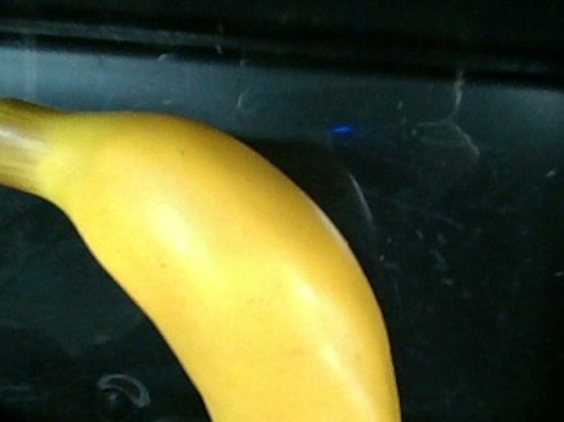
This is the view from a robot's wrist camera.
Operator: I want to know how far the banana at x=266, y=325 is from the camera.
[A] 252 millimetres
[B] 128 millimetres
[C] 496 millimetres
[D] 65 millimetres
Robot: [B]
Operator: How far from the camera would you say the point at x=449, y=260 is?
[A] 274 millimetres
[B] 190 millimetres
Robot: [B]
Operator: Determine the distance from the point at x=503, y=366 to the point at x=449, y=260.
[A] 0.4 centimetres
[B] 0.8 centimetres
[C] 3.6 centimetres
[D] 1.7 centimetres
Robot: [C]
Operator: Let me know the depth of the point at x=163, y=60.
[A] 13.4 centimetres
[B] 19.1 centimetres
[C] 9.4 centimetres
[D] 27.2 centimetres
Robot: [B]
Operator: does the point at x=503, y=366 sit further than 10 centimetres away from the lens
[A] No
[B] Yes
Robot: [B]
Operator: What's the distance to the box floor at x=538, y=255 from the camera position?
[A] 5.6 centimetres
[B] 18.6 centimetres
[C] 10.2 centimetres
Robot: [B]
